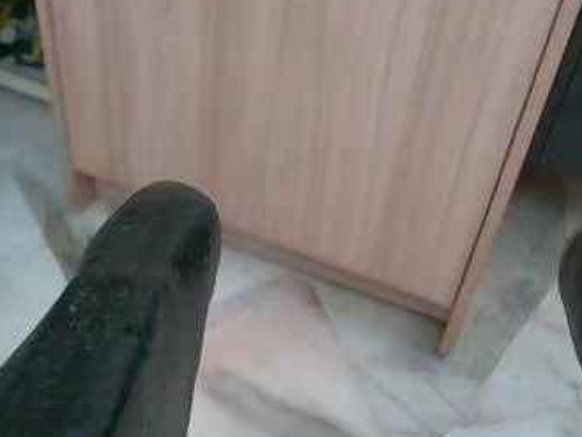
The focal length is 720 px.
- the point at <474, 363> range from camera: 36 inches
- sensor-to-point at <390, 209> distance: 32 inches
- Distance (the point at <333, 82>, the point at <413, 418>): 16 inches
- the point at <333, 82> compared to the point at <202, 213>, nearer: The point at <202, 213>
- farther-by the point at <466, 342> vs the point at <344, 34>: 9 inches
